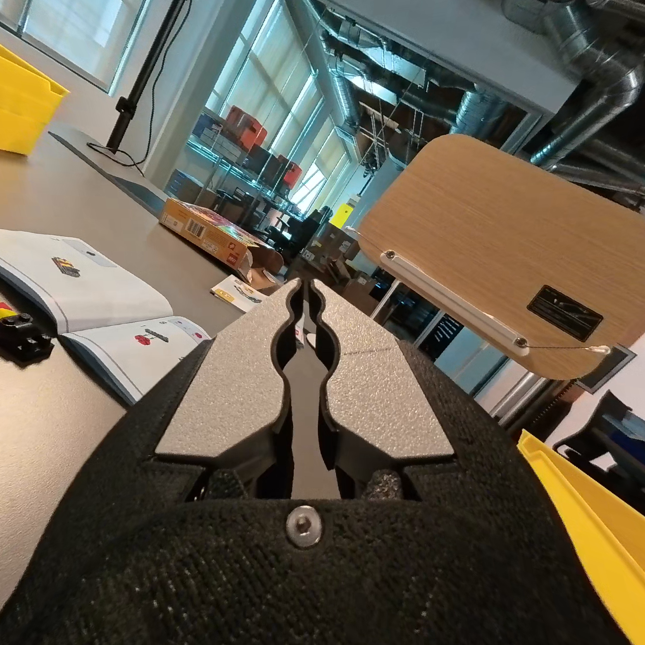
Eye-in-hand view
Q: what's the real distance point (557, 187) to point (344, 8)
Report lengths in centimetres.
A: 320.4cm.
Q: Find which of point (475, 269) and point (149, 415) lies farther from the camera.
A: Point (475, 269).
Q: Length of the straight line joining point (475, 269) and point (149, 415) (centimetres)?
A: 43.8cm.
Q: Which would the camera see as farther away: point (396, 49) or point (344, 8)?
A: Point (396, 49).
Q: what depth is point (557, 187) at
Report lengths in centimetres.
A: 42.4cm.
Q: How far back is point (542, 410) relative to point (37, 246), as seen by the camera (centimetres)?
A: 229.6cm.
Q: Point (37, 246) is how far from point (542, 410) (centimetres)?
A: 308.8cm.
